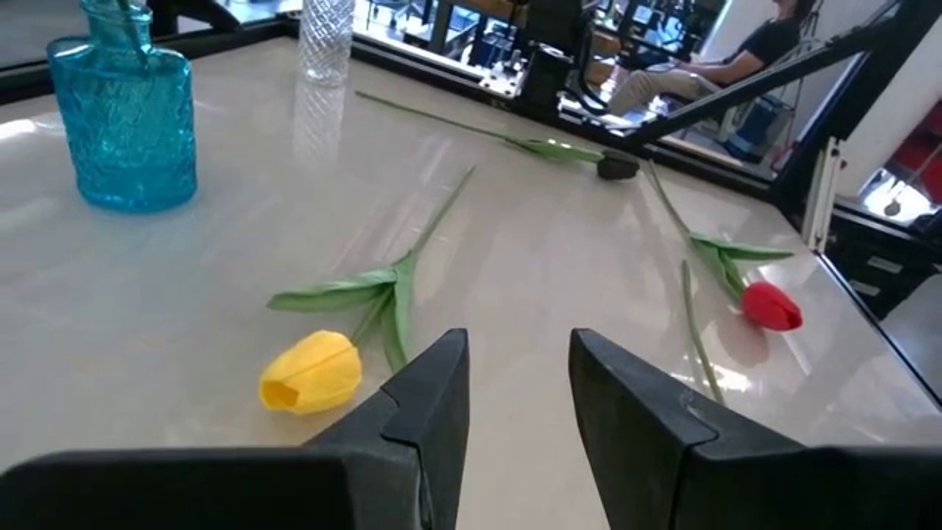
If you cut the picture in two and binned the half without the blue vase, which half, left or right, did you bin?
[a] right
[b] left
a
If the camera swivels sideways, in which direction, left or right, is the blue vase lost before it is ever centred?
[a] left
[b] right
b
